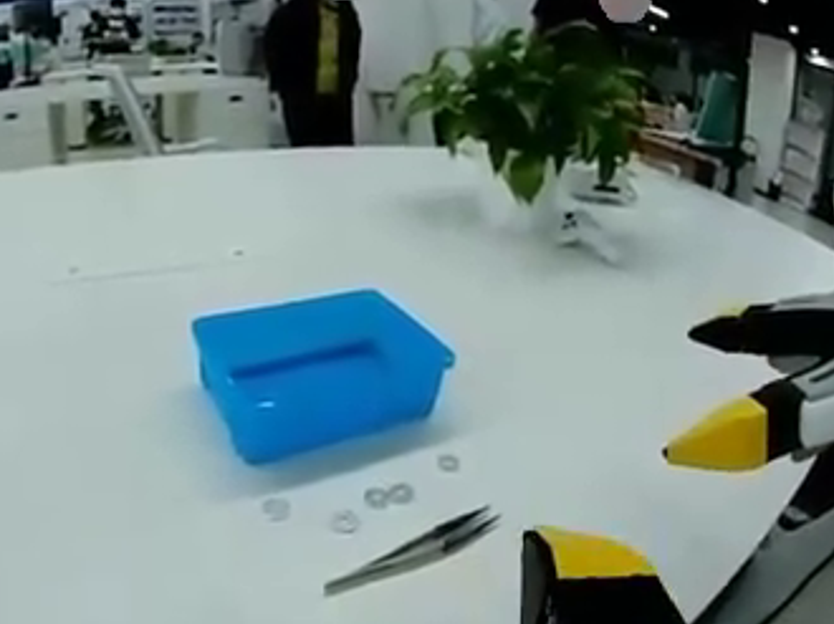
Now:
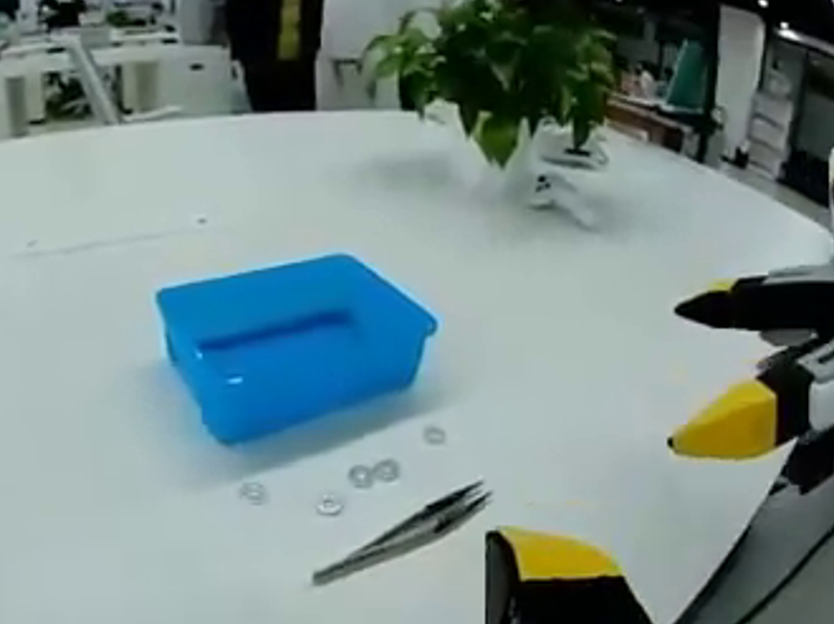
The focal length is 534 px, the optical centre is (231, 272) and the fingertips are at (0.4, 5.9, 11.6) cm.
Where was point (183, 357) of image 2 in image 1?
[215, 383]
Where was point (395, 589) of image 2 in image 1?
[407, 604]
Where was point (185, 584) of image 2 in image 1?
[206, 593]
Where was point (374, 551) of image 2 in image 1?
[381, 567]
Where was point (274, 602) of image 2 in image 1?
[289, 615]
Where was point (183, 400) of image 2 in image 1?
[213, 423]
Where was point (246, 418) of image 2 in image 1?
[274, 440]
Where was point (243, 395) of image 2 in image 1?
[273, 419]
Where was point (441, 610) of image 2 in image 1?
[445, 623]
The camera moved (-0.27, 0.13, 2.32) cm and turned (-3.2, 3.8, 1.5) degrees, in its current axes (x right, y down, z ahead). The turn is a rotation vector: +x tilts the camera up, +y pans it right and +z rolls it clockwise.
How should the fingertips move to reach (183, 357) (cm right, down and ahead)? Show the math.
In image 1: (215, 383)
Lens distortion: small
Without the rotation = (215, 383) rotated by (3.2, -3.8, -1.5) degrees = (182, 353)
Parallax in y = 353 - 357 = -4 px, too small to triangulate
Estimated depth: about 34.6 cm
Right of the camera = (x - centre x) * depth / focal length = (183 - 231) * 34.6 / 534 = -3.1 cm
Down from the camera = (y - centre y) * depth / focal length = (357 - 272) * 34.6 / 534 = 5.5 cm
From the fingertips = (right, down, depth) - fingertips = (-3.1, 5.5, 34.6) - (0.4, 5.9, 11.6) = (-3.5, -0.4, 23.0) cm
Between the fingers? no
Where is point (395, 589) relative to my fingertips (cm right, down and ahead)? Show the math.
In image 1: (407, 604)
Lens distortion: too large to triangulate
Estimated depth: about 22.7 cm
Right of the camera: about 8.3 cm
Down from the camera: about 16.1 cm
From the fingertips = (right, down, depth) - fingertips = (8.3, 16.1, 22.7) - (0.4, 5.9, 11.6) = (7.9, 10.2, 11.1) cm
Between the fingers? no
